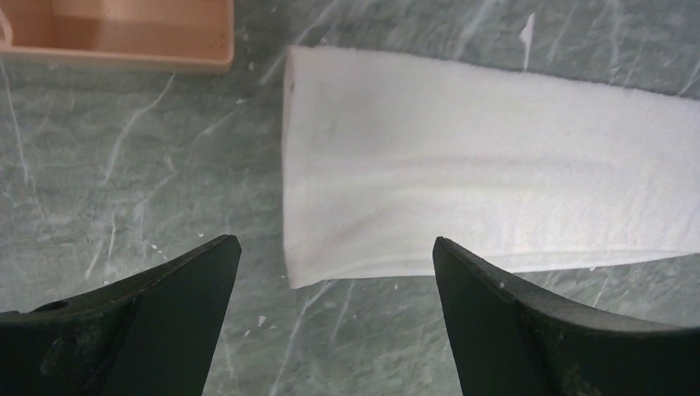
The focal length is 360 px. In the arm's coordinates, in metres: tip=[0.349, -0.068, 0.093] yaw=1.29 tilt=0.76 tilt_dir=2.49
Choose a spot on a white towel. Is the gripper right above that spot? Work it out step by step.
White towel: pixel (538, 167)
Where the gripper would land: (296, 203)
Error right in the picture ≈ 0.198 m
Error up in the picture ≈ 0.020 m
Picture right, in the arm's axes = (cos(yaw), sin(yaw)) = (cos(1.29), sin(1.29)) = (0.277, 0.961)
Picture up, in the arm's axes = (-sin(yaw), cos(yaw)) = (-0.961, 0.277)
Move = error right * picture right + error up * picture up = 0.198 * (0.277, 0.961) + 0.020 * (-0.961, 0.277) = (0.036, 0.196) m
New position = tip + move = (0.349, -0.068) + (0.036, 0.196) = (0.385, 0.128) m
Distance to move = sqrt(0.036^2 + 0.196^2) = 0.199 m
Lined up (within 0.02 m)? 0.199 >= 0.02, so no
